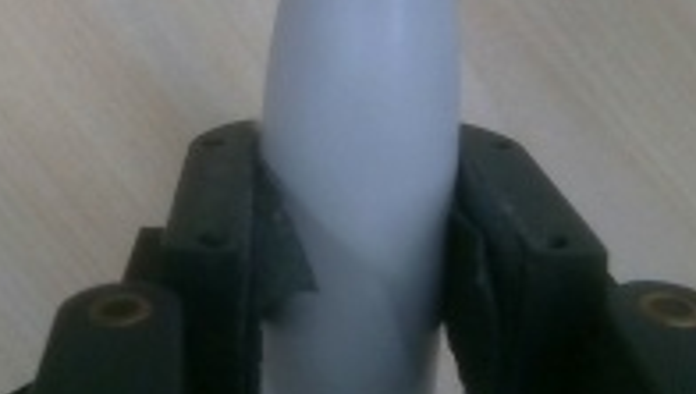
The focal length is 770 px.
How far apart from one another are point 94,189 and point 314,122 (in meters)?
0.082

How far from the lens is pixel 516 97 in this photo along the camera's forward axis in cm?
17.1

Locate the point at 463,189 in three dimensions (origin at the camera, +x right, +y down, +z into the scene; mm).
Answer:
(14, -1, 94)

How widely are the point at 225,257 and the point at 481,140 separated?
0.043 metres

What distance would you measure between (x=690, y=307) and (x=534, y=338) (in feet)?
0.047

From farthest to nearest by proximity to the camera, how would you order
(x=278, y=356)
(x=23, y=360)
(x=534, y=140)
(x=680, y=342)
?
(x=534, y=140) → (x=23, y=360) → (x=278, y=356) → (x=680, y=342)

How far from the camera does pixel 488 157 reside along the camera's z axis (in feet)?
0.314

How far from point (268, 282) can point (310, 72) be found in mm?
24

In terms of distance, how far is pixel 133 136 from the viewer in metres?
0.153

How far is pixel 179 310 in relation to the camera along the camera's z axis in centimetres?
7.1

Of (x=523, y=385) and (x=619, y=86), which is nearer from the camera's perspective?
(x=523, y=385)

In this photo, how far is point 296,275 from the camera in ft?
0.292

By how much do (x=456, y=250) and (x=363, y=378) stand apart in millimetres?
19

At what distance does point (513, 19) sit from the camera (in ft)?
0.558

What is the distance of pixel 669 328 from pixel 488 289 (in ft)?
0.061

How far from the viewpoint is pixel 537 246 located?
0.253 ft

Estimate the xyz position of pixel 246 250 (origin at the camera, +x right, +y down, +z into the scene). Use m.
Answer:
(-0.010, 0.005, 0.075)

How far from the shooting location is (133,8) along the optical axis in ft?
0.501

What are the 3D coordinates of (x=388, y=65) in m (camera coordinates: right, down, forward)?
(0.004, -0.014, 0.082)

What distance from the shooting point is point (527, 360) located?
7.9 centimetres

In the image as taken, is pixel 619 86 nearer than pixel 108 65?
No

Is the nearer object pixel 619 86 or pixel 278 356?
pixel 278 356

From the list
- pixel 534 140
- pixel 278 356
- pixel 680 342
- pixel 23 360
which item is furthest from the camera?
pixel 534 140
